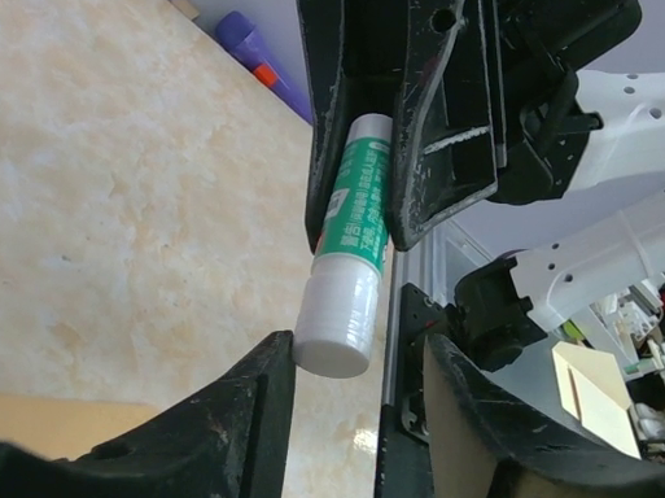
Please say distance from gripper finger tip until the glue stick at column 336, row 320. Tell me briefly. 0.018 meters, roughly.
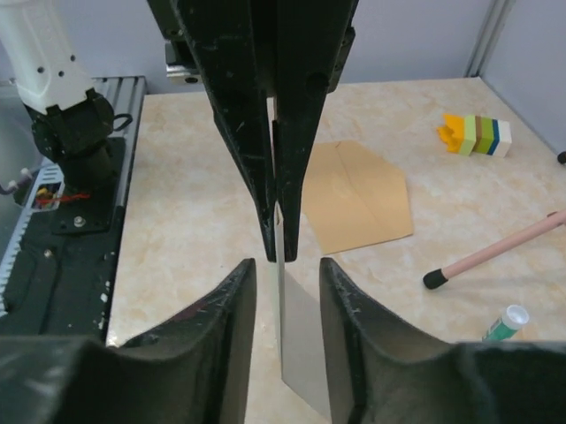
Please say distance from gripper finger tip until the green-and-white glue stick at column 512, row 320. Tell me briefly. 0.296 meters, roughly.
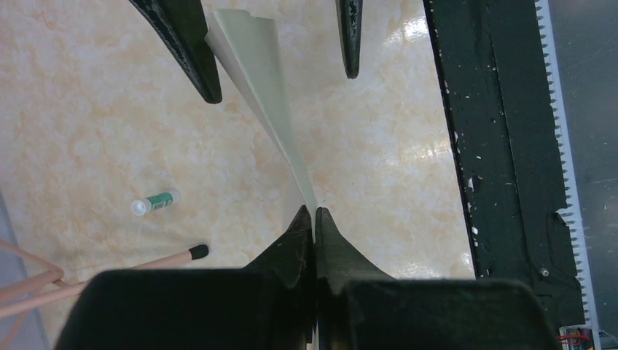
Please say distance from gripper finger tip until the green-and-white glue stick at column 146, row 204. Tell me briefly. 0.323 meters, roughly.
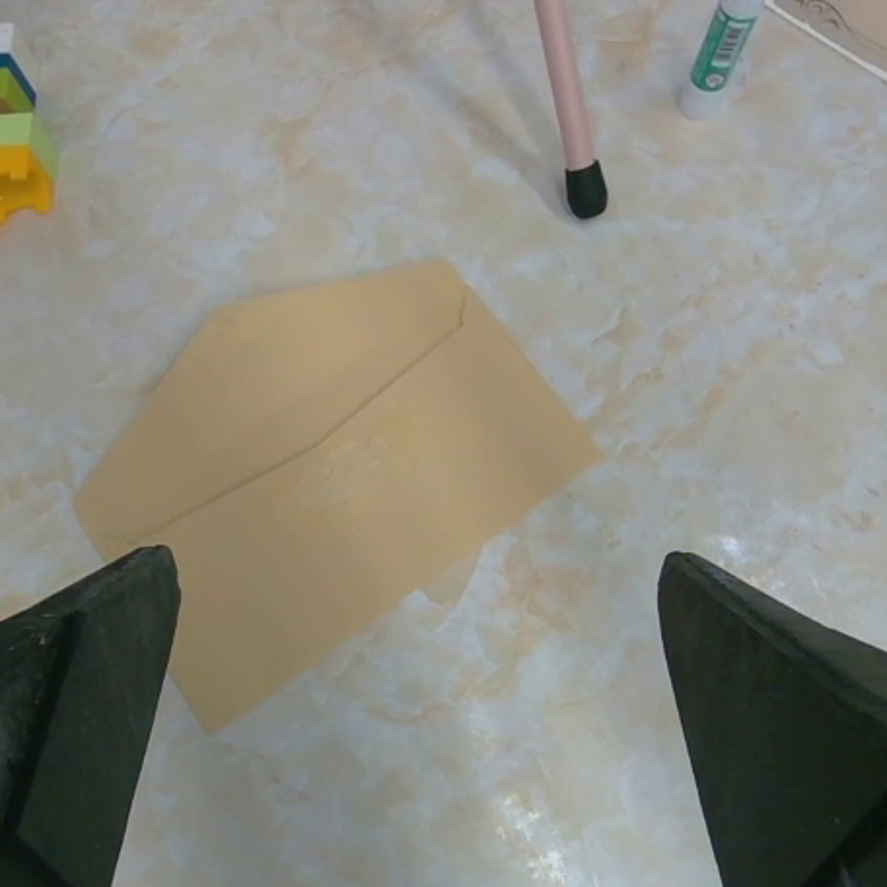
Please say distance from gripper finger tip until the brown envelope at column 353, row 432. Tell me briefly. 0.257 meters, roughly.
